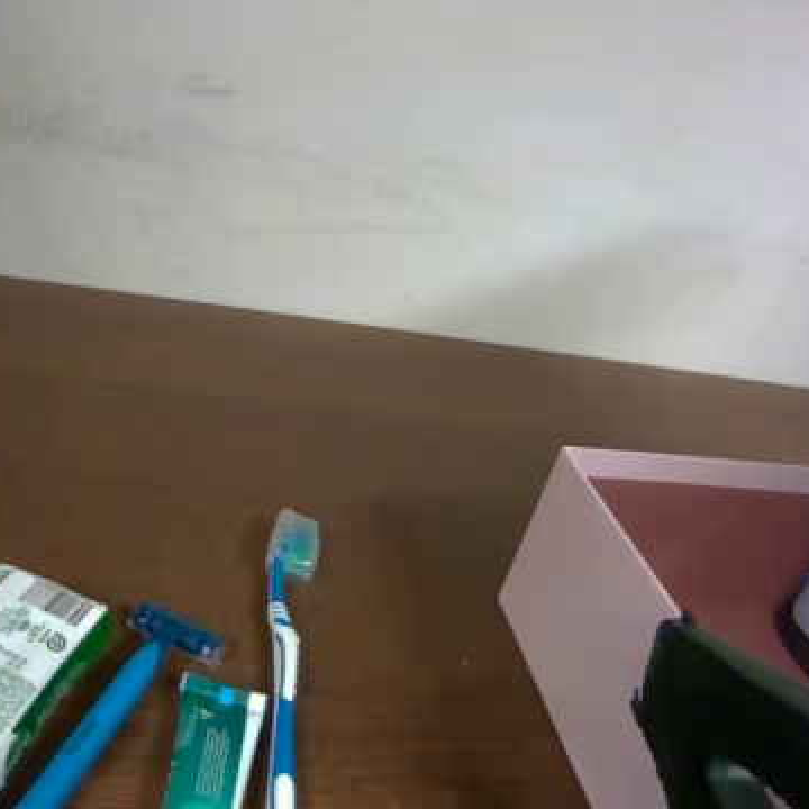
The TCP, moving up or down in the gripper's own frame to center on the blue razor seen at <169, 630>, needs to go 5.6 inches down.
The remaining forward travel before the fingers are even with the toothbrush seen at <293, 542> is 8.6 inches.
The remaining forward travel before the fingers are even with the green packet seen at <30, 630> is 5.1 inches.
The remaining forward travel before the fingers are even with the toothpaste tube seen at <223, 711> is 4.8 inches.
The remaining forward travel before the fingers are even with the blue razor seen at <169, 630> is 6.2 inches.
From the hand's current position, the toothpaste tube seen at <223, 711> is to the left.
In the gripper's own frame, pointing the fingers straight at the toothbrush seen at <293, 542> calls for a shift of 0.1 inches to the left and 5.7 inches down.
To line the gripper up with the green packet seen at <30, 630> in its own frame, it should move 3.8 inches to the left and 4.5 inches down.
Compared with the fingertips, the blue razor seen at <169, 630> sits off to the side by 2.1 inches to the left.
